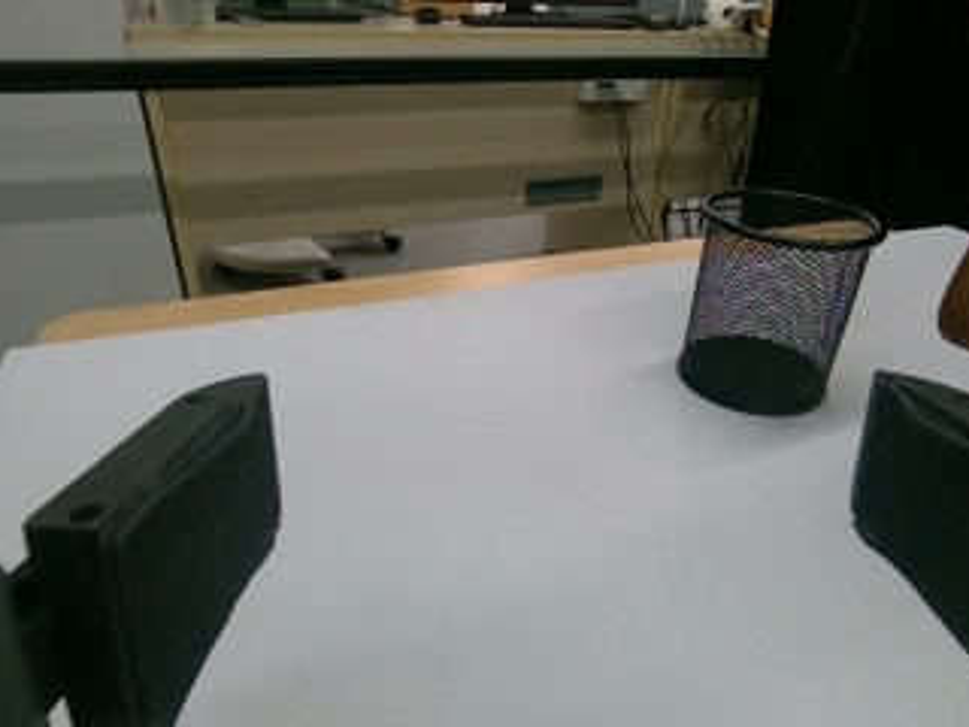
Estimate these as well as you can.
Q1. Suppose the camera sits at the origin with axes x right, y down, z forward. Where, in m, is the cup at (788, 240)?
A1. 0.135, -0.056, 0.301

